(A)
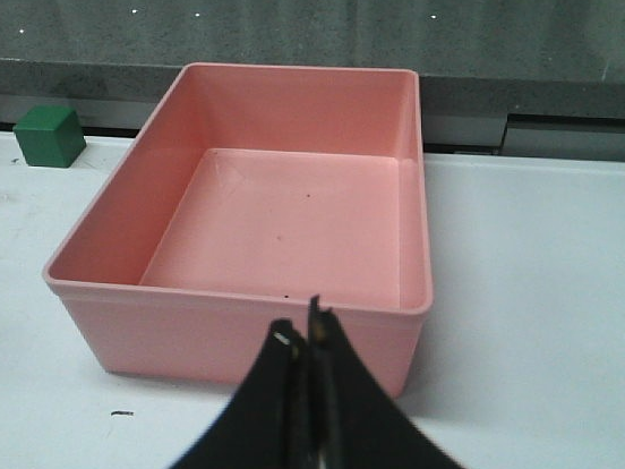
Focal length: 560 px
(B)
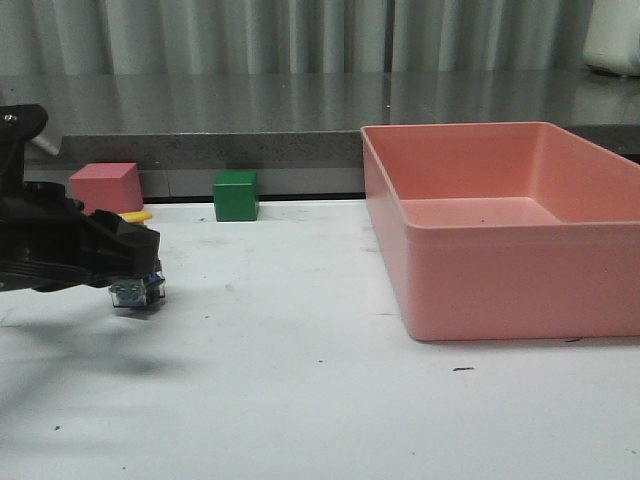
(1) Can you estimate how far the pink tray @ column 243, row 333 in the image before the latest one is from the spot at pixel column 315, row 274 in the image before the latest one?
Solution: about 13.8 cm
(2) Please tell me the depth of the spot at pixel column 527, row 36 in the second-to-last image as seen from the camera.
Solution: about 62.5 cm
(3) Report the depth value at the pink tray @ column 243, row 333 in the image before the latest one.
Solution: about 35.5 cm
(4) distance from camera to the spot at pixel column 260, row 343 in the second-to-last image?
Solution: about 36.0 cm
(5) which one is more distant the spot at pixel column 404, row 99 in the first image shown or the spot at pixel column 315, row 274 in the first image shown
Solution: the spot at pixel column 404, row 99 in the first image shown
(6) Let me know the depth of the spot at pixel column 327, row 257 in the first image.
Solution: about 49.7 cm
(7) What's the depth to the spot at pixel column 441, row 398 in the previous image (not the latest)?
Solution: about 39.7 cm
